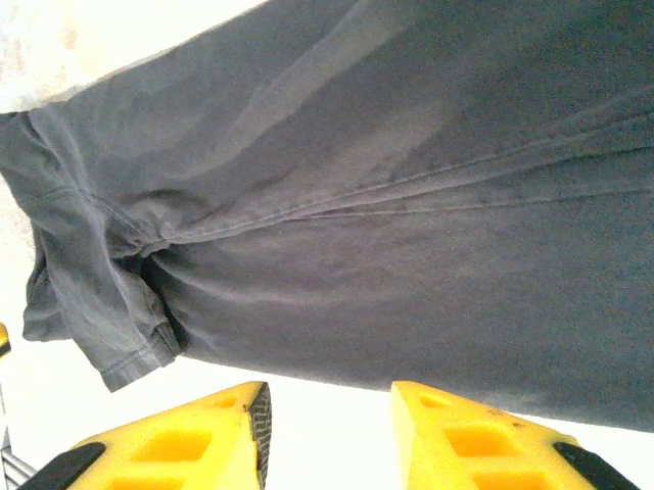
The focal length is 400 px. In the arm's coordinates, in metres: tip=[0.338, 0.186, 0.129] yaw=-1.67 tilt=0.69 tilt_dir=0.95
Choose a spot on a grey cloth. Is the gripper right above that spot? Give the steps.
Grey cloth: pixel (351, 193)
Spot straight below the gripper: (473, 297)
Error right in the picture ~ -0.066 m
Error up in the picture ~ 0.050 m
Picture right, in the arm's axes = (cos(yaw), sin(yaw)) = (cos(-1.67), sin(-1.67)) = (-0.099, -0.995)
Picture up, in the arm's axes = (-sin(yaw), cos(yaw)) = (0.995, -0.099)
Move = error right * picture right + error up * picture up = -0.066 * (-0.099, -0.995) + 0.050 * (0.995, -0.099) = (0.056, 0.061) m
New position = tip + move = (0.338, 0.186) + (0.056, 0.061) = (0.394, 0.247) m
Distance to move = sqrt(0.056**2 + 0.061**2) = 0.083 m
Lined up (within 0.02 m)? 0.083 >= 0.02, so no
